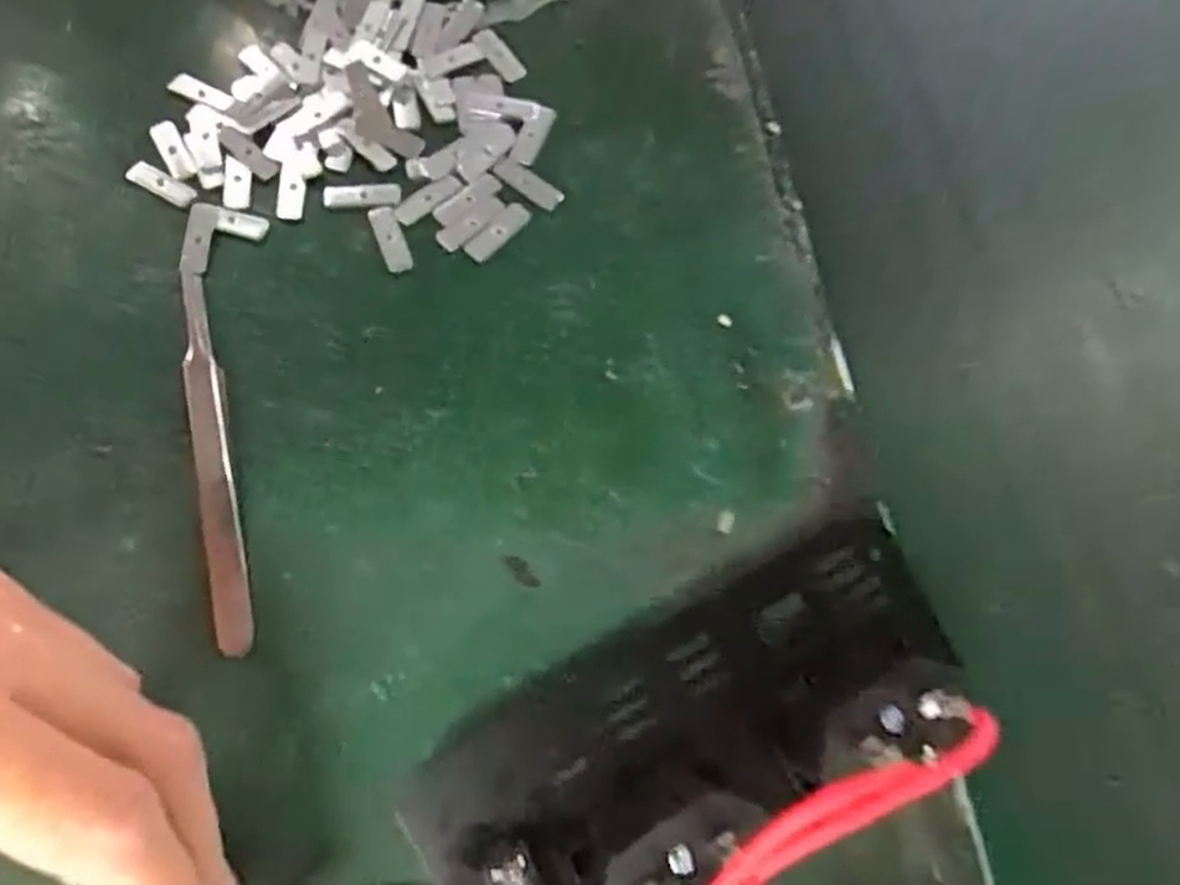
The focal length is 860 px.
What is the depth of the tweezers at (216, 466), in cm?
24.8
